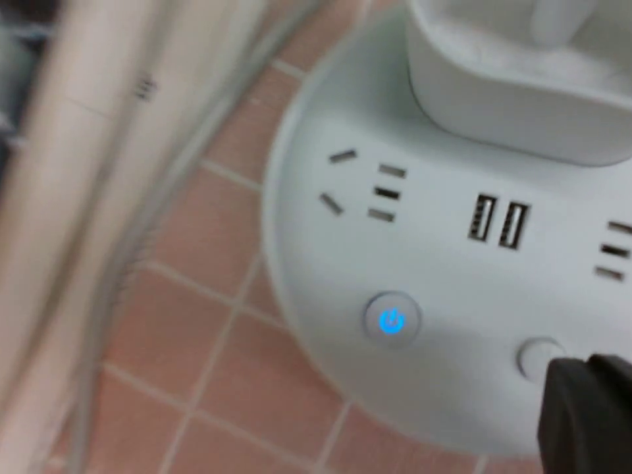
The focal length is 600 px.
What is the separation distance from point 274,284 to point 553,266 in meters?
0.080

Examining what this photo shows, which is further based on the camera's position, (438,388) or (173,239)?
(173,239)

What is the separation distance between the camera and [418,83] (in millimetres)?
145

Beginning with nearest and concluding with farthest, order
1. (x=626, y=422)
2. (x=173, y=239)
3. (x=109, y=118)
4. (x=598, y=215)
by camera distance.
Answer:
1. (x=626, y=422)
2. (x=598, y=215)
3. (x=109, y=118)
4. (x=173, y=239)

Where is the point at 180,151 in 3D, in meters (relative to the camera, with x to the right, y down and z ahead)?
(-0.045, -0.028, 0.203)

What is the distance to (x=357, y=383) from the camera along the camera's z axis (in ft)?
0.576

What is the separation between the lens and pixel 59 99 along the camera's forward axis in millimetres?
177

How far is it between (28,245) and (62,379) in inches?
2.12

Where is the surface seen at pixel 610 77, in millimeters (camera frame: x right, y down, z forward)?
(81, -44, 161)

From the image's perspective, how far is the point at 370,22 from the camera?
0.173 m

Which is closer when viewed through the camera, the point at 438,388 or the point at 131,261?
the point at 438,388

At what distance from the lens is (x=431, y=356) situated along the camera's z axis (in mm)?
169

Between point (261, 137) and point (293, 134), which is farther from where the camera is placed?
point (261, 137)

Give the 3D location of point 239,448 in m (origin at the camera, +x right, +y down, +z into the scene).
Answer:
(-0.026, 0.073, 0.209)

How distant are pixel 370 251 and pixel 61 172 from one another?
3.72 inches

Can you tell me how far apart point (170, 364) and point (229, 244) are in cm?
4.7

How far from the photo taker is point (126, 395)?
21.4 cm

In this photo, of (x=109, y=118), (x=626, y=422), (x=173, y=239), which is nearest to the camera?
(x=626, y=422)

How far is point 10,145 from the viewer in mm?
179

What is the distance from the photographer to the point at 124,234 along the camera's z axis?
207 millimetres

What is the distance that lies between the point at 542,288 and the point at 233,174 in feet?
0.350

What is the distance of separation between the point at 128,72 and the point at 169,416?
0.378 feet

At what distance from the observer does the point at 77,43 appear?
0.174 m
